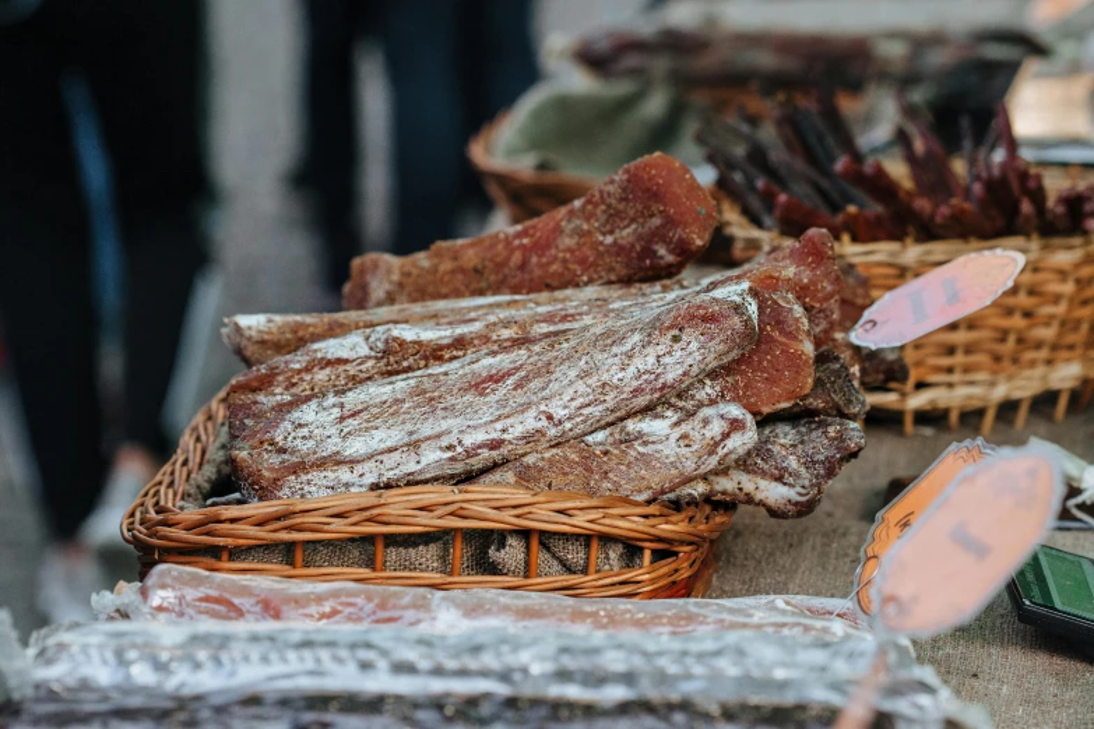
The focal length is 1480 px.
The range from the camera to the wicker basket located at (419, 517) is 68.6cm.
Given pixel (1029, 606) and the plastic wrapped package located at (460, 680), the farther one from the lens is pixel (1029, 606).
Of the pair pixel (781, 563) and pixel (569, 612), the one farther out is pixel (781, 563).
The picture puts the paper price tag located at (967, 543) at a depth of 58.9cm.
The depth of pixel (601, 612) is 64.1cm.
